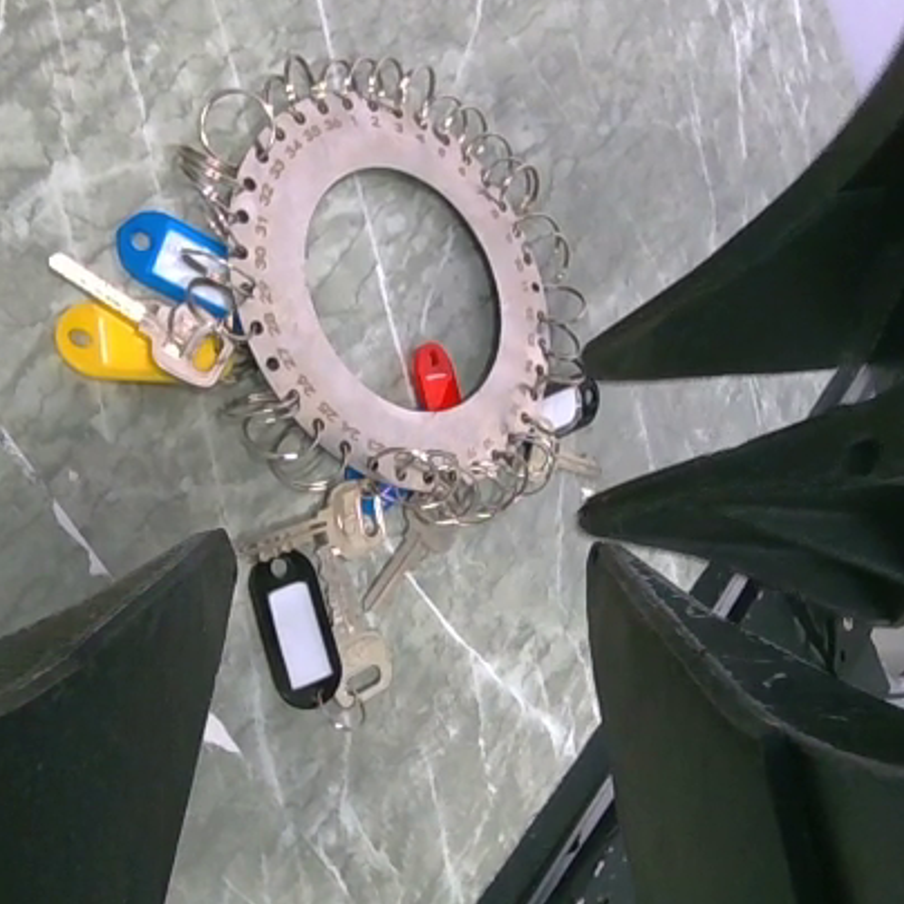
1. Does the distance from the fingertips to the bare silver key seen at (426, 538), in a straight line, come to at most 8 inches? (Y/N)
Y.
2. Straight-line from the fingertips, is the red-headed key seen at (435, 381) at most 10 inches away? (Y/N)
Y.
